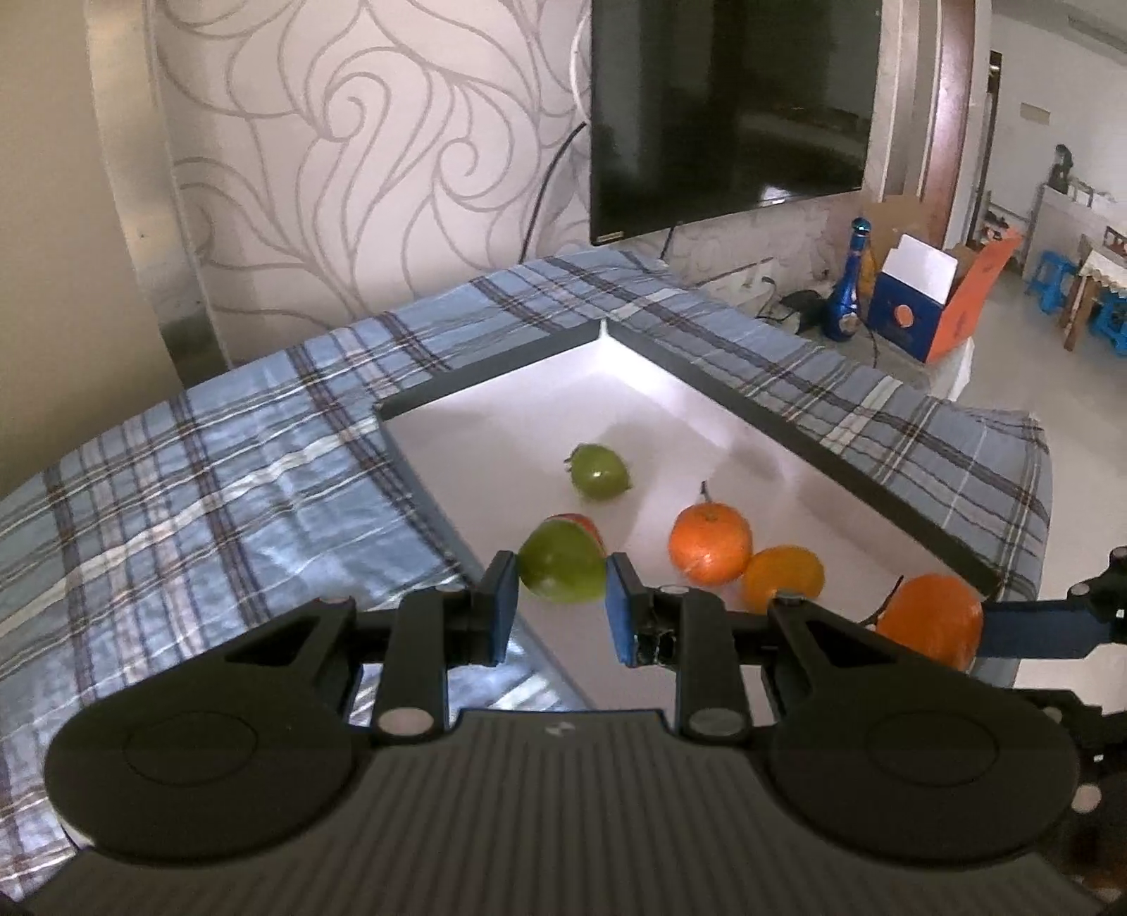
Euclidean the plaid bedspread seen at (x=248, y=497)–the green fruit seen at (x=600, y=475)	22 centimetres
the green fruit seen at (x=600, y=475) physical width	3 centimetres
